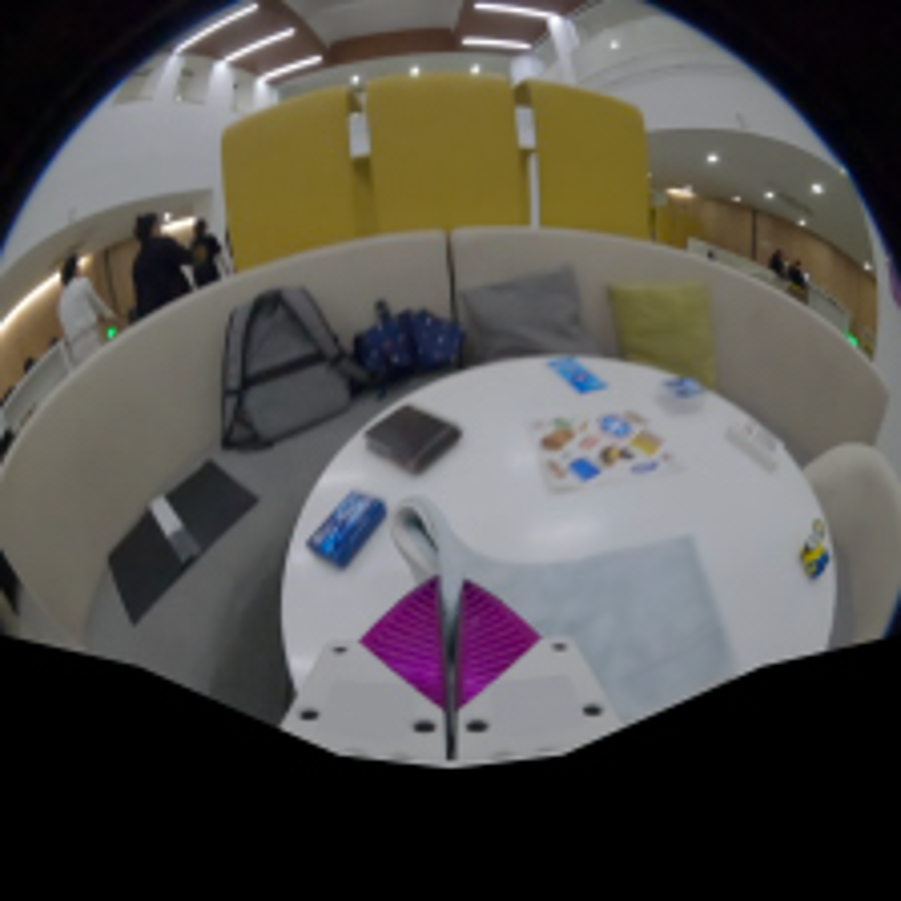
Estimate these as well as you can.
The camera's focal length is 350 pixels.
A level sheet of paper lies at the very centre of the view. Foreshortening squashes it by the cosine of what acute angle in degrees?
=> 51
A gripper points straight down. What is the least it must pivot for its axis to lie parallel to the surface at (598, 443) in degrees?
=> 89
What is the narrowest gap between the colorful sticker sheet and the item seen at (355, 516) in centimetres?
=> 20.6
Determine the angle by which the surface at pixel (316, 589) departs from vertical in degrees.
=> 90
